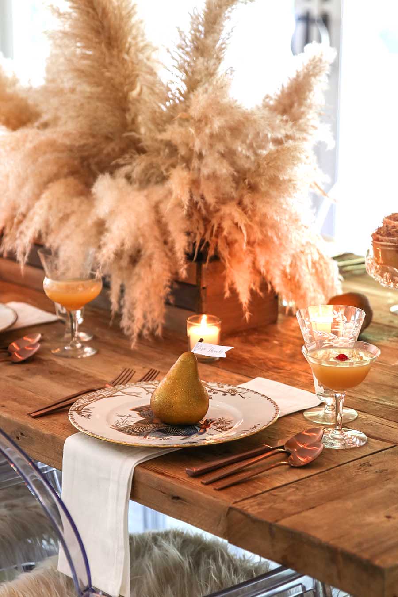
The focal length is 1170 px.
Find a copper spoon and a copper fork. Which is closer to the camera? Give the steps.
Copper spoon: at (285, 447), depth ≈ 143.6 cm
Copper fork: at (72, 397), depth ≈ 160.8 cm
Compare the depths: 143.6 < 160.8
Answer: copper spoon
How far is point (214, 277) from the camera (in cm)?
194.4
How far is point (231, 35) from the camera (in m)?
1.92
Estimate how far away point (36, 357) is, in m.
1.82
